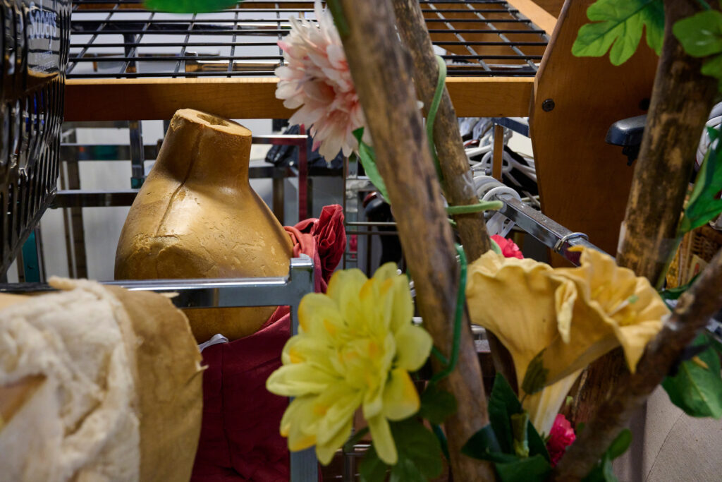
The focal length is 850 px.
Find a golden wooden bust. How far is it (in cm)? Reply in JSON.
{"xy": [204, 219], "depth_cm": 106.3}
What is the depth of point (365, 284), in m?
0.671
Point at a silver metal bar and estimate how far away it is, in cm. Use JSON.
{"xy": [543, 228], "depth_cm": 103.4}
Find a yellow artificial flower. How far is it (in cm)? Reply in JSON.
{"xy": [351, 363], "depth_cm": 65.4}
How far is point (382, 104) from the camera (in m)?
0.633
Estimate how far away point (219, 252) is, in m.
1.053
